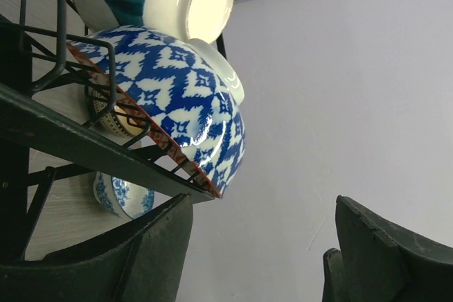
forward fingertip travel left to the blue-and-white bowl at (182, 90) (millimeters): 26
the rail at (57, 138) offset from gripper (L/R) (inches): 2.4 to the left
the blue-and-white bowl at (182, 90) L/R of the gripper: left
